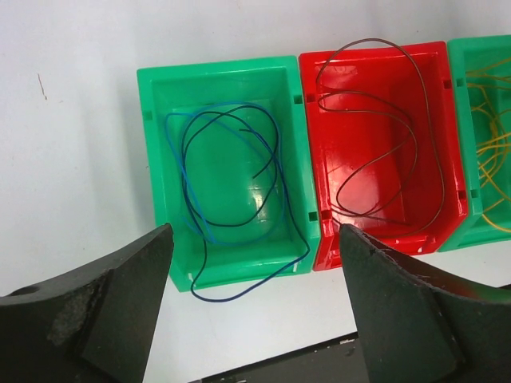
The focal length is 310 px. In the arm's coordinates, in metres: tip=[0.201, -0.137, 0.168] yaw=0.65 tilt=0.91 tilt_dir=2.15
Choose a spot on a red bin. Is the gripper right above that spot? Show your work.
Red bin: at (346, 140)
Going straight down, the gripper lands at: (242, 214)
Offset right in the image ~ 0.107 m
Offset up in the image ~ 0.075 m
Image right, in the arm's axes = (cos(yaw), sin(yaw)) = (cos(0.65), sin(0.65)) = (0.796, 0.605)
Image up, in the arm's axes = (-sin(yaw), cos(yaw)) = (-0.605, 0.796)
Move = offset right * image right + offset up * image up = 0.107 * (0.796, 0.605) + 0.075 * (-0.605, 0.796) = (0.040, 0.124) m
Goal = tip + move = (0.201, -0.137) + (0.040, 0.124) = (0.241, -0.013) m
Length of the move = sqrt(0.040**2 + 0.124**2) = 0.130 m
Lined up (within 0.02 m)? 0.130 >= 0.02, so no
